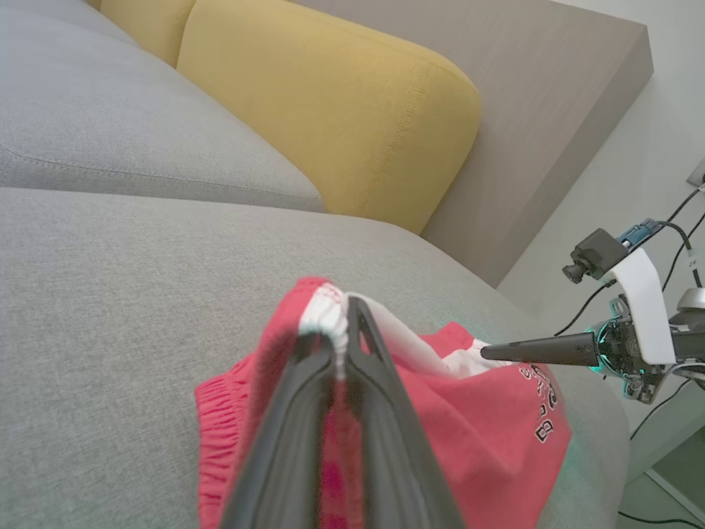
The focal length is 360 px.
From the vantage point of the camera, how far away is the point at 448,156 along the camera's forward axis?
838mm

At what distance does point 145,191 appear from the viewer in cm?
49.4

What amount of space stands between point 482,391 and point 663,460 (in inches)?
32.47

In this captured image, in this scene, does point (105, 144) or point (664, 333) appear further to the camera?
point (105, 144)

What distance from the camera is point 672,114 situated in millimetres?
863

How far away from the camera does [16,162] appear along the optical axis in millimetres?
391

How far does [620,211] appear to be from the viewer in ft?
3.05

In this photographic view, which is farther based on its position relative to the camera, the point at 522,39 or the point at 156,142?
the point at 522,39

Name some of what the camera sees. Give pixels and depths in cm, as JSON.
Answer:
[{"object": "yellow back cushion", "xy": [338, 103], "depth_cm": 78.7}]

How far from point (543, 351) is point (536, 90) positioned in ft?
2.45

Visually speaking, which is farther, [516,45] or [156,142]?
[516,45]

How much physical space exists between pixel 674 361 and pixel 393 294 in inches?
8.86

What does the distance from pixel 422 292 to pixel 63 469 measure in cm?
35.9

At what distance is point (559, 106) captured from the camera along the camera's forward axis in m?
0.80

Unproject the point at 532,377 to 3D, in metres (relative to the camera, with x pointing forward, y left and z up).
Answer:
(0.257, -0.129, -0.081)

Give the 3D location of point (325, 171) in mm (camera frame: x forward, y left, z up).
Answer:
(810, 60, 207)

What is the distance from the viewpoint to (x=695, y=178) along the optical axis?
0.82m

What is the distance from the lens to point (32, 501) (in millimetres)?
112
